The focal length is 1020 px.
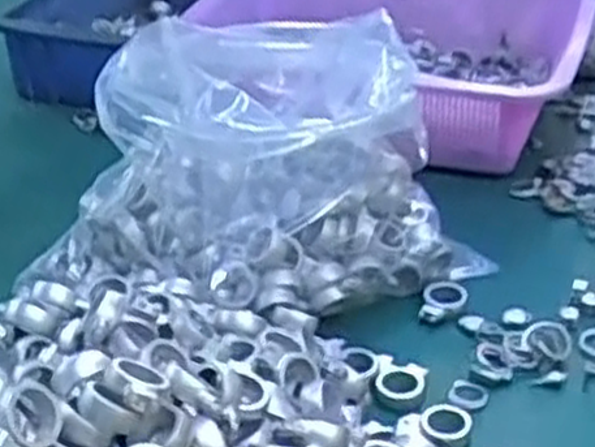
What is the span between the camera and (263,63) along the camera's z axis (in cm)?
68.1

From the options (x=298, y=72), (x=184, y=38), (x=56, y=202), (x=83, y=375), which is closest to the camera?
(x=83, y=375)

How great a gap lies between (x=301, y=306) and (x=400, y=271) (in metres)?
0.068

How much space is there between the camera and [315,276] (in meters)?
0.592

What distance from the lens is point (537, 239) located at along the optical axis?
671 mm

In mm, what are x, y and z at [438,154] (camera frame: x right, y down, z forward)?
(98, -48, 733)

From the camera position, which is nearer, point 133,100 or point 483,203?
point 133,100

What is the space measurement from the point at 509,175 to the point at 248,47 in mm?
207

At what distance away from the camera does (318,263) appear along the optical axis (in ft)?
1.957

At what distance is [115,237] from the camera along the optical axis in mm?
590

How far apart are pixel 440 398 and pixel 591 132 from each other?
30.6 cm

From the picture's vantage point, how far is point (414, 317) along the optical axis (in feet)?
1.990

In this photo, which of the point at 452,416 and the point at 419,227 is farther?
the point at 419,227

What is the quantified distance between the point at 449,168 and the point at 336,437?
339mm

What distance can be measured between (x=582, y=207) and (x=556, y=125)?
0.106m

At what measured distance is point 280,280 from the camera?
585 millimetres

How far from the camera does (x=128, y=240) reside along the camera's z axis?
0.586 meters

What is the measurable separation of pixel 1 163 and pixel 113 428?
1.612 ft

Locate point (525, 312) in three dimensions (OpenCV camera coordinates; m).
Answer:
(0.131, 0.051, 0.595)

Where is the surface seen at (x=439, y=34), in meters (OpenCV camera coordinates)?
(0.110, -0.147, 0.825)

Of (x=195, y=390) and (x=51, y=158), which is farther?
(x=51, y=158)

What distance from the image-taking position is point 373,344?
567 millimetres

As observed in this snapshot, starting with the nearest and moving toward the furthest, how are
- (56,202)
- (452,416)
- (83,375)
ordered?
(83,375), (452,416), (56,202)
